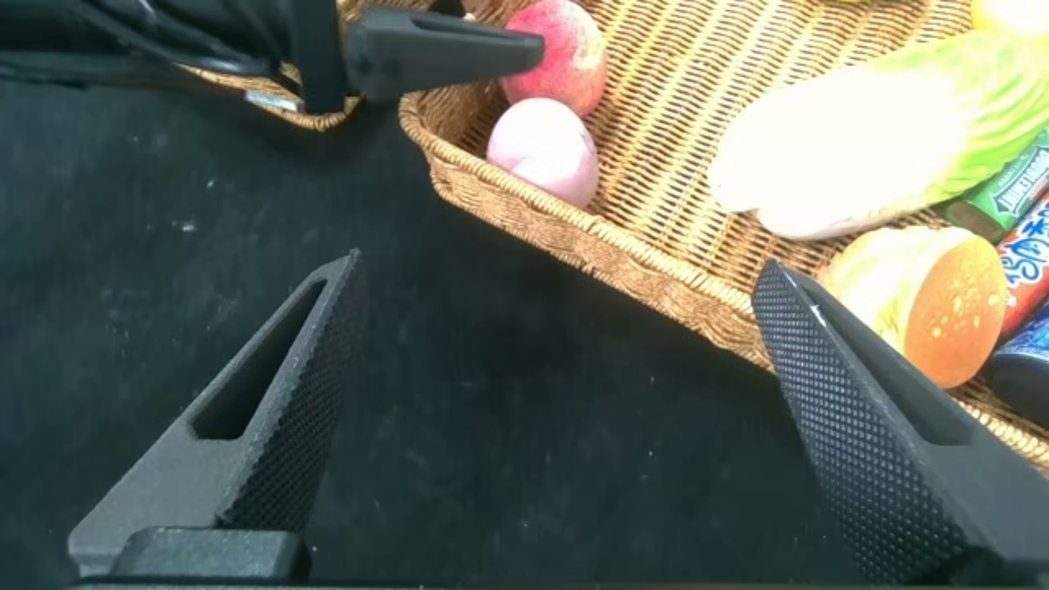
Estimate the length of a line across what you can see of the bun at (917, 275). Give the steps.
True size: about 7.4 cm
Endpoints: (868, 233), (994, 340)
Apparent size = sqrt((994 - 868)^2 + (340 - 233)^2) = 165 px
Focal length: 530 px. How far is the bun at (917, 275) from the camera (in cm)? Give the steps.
Depth = focal length * true size / apparent size = 530 * 7.4 / 165 = 23.8 cm
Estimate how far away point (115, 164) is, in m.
0.393
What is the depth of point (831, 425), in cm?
9.5
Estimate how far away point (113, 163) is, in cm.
39.4
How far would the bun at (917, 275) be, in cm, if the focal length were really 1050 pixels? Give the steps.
Depth = focal length * true size / apparent size = 1050 * 7.4 / 165 = 47.1 cm
